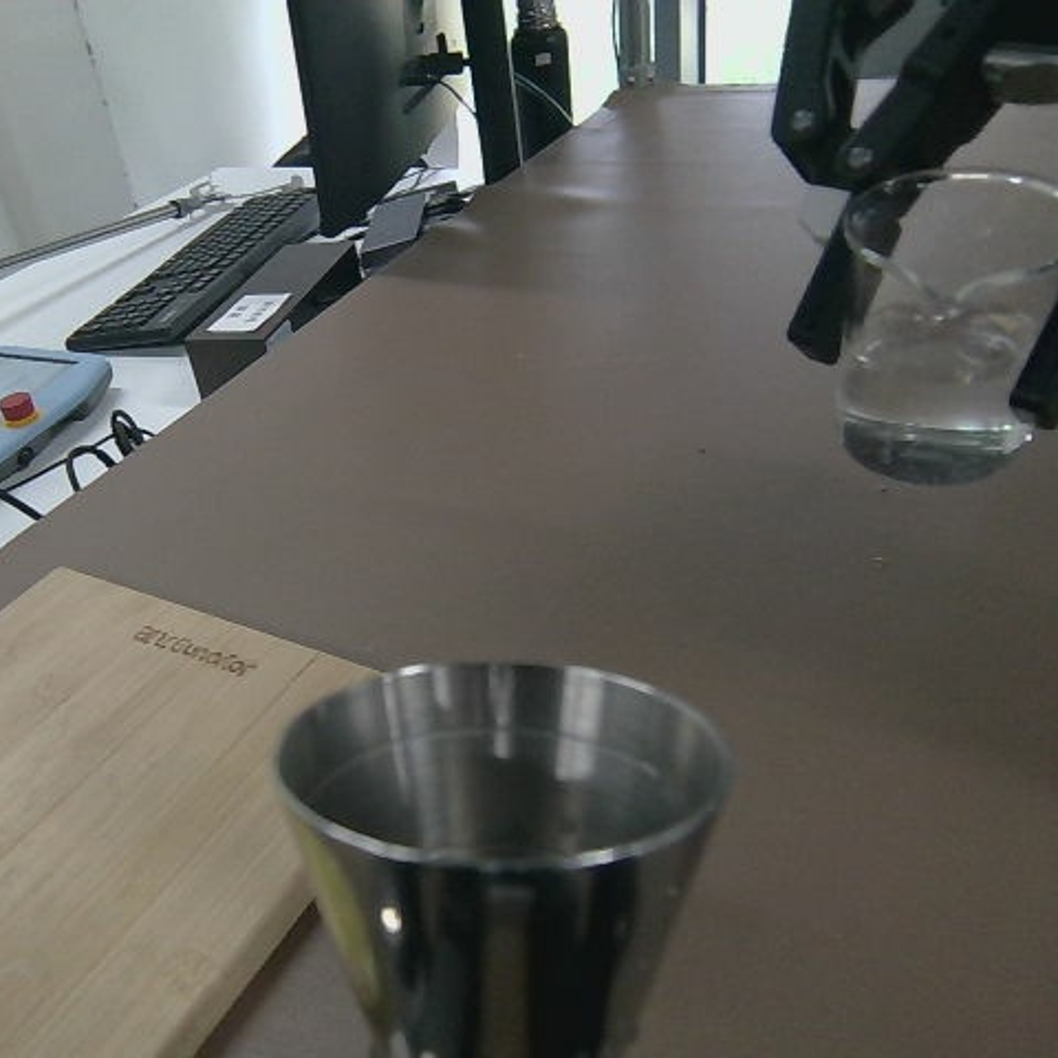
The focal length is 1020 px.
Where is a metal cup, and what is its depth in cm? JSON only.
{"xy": [501, 821], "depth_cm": 15.6}
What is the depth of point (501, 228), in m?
0.91
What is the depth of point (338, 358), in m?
0.74
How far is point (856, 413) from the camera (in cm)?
24.2
